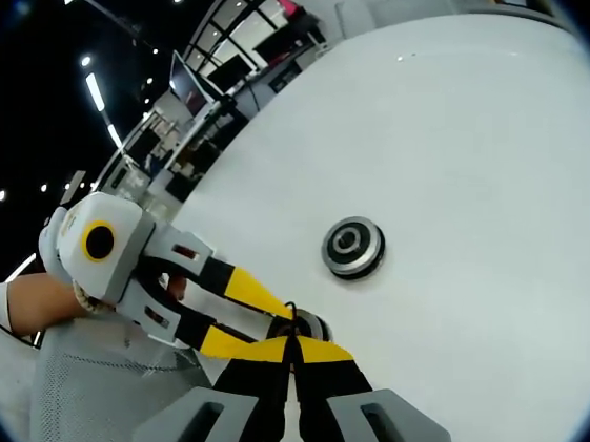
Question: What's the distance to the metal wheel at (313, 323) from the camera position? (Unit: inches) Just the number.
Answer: 4.8

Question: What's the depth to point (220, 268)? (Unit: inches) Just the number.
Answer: 5.3

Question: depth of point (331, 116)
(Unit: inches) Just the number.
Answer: 12.4

